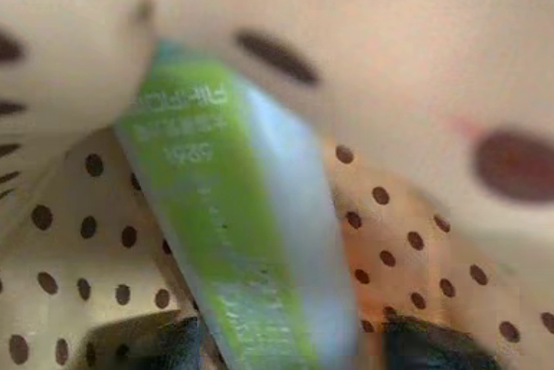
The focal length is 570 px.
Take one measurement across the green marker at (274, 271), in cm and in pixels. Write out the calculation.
Physical size ≈ 2.6 cm
Edges: (200, 307), (339, 241)
Size in the image = √((339 − 200)² + (307 − 241)²) = 154 px
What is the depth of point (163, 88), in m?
0.09
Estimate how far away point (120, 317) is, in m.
0.11
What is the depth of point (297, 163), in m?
0.08
